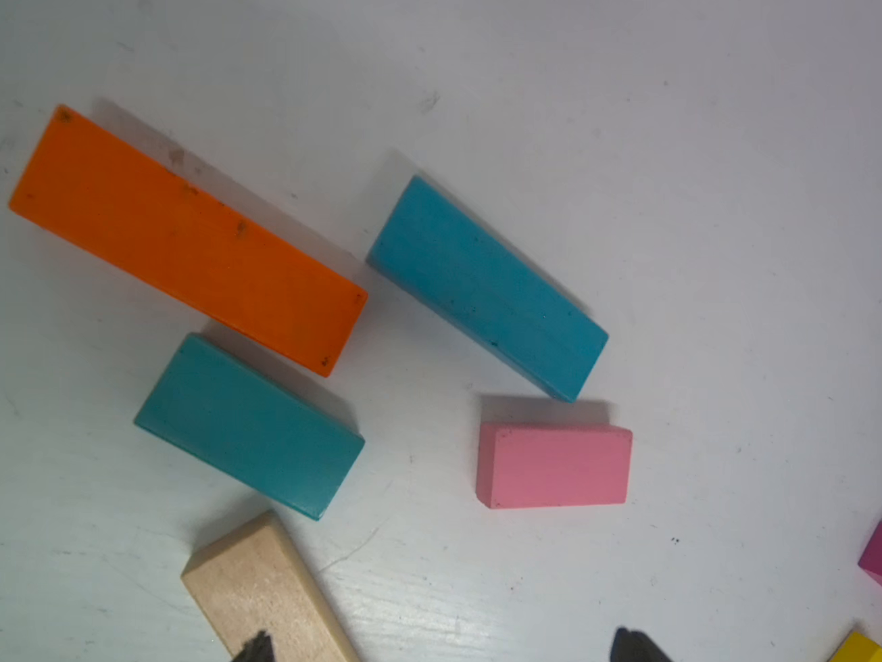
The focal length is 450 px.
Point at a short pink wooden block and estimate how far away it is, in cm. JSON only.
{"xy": [555, 466], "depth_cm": 17.1}
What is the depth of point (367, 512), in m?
0.168
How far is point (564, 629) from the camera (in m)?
0.197
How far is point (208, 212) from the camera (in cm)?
13.1
